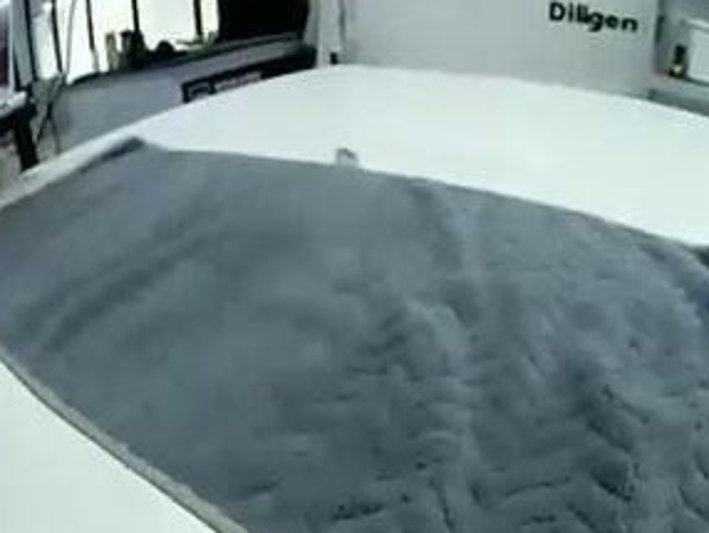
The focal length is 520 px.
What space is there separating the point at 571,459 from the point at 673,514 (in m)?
0.045

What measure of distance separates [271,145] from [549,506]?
0.539 m

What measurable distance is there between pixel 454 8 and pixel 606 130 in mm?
2272

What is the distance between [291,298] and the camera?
290mm

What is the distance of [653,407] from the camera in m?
0.192

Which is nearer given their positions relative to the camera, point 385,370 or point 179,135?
point 385,370

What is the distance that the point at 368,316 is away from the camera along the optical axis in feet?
0.884

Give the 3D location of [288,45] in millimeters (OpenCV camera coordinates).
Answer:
(-384, -1208, 2670)

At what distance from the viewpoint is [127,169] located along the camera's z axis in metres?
0.584

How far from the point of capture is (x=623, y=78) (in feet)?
7.572

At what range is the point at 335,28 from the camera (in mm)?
2599

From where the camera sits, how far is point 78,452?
0.207 metres

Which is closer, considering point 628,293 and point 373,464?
point 373,464

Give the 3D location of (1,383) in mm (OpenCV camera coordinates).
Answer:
(-217, 56, 260)

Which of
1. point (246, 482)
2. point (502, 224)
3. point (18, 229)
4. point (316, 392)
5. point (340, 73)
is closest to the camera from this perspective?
point (246, 482)

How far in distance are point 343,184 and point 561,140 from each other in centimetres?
30.7

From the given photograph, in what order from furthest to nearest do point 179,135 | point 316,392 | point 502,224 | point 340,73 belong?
point 340,73, point 179,135, point 502,224, point 316,392

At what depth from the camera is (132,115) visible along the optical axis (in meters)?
2.450

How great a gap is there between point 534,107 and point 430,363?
2.207 ft

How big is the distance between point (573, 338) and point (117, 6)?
18.601 ft

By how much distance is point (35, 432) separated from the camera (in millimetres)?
220

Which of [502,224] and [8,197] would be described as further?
[8,197]

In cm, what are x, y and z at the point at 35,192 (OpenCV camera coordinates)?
(-41.9, -11.7, 59.6)
